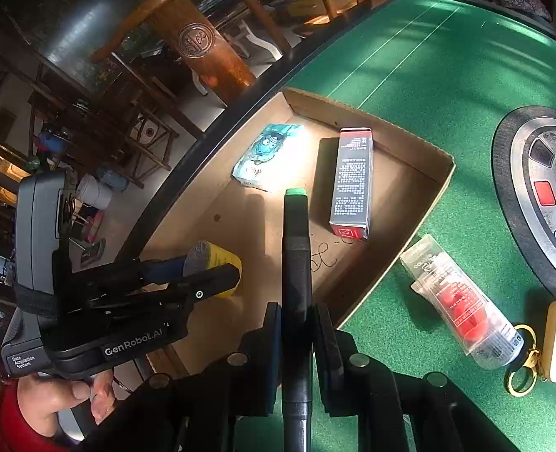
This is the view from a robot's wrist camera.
Camera distance of the point at (x=298, y=291)?
Approximately 11.8 centimeters.
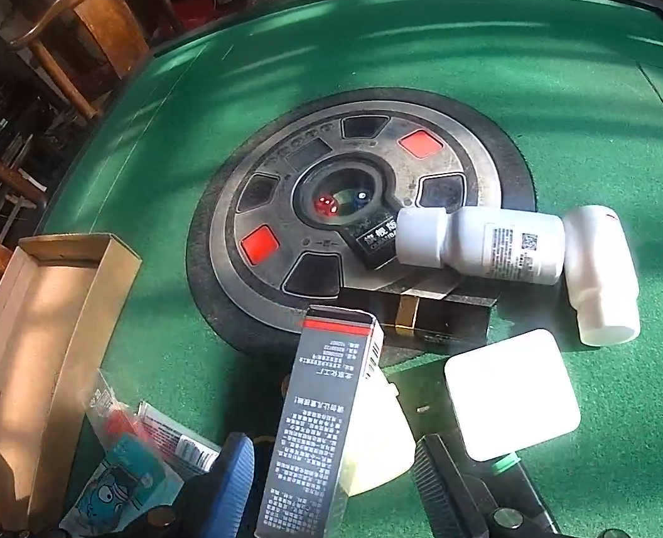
Camera distance of the point at (x=383, y=279)?
Approximately 20.3 centimeters.
